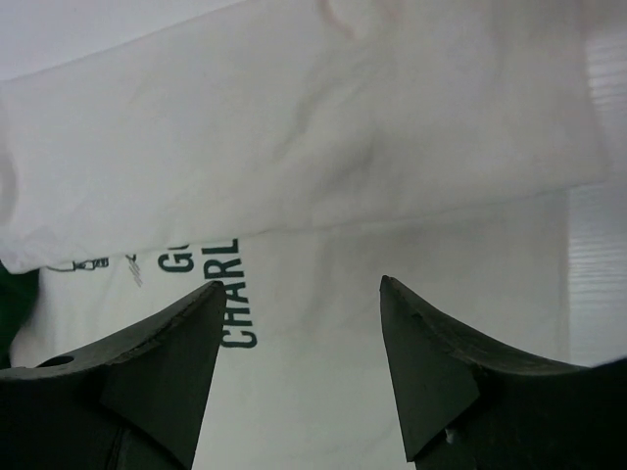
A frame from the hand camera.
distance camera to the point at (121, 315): 30 cm
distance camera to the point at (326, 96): 21 cm
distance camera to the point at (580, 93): 17 cm
